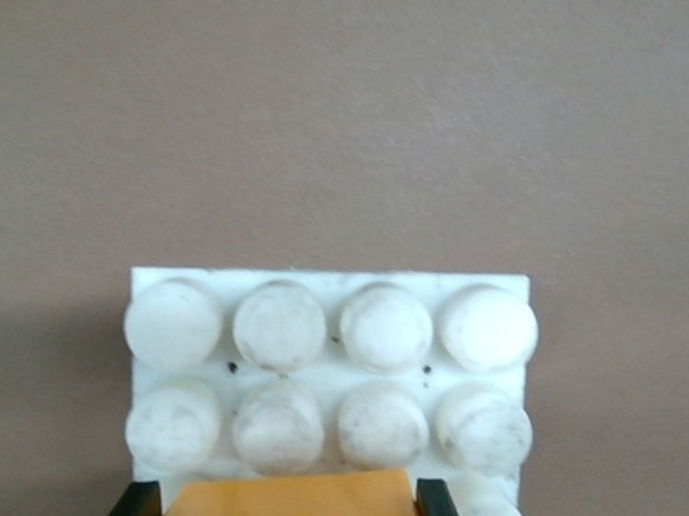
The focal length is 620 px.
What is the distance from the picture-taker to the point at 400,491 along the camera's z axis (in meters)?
0.147

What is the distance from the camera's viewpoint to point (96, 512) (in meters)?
0.202

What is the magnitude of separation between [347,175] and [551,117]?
0.069 metres

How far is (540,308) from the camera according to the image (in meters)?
0.207

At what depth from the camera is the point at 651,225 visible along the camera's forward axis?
0.207 m

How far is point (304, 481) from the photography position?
0.155m

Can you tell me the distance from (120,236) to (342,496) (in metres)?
0.109

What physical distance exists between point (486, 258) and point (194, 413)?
0.105 metres

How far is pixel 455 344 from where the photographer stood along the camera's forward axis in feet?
0.610

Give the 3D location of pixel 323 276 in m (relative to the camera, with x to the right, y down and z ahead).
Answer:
(-0.007, 0.006, 0.198)

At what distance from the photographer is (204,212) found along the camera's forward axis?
0.198 metres

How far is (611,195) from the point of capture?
0.675ft

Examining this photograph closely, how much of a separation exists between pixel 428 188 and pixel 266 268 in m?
0.059

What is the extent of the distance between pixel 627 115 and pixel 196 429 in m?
0.170

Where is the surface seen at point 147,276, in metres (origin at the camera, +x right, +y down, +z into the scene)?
(-0.063, 0.006, 0.195)

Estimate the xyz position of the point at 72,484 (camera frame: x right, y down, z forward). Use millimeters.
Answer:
(-91, 76, 201)

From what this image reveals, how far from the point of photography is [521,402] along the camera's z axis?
202 mm
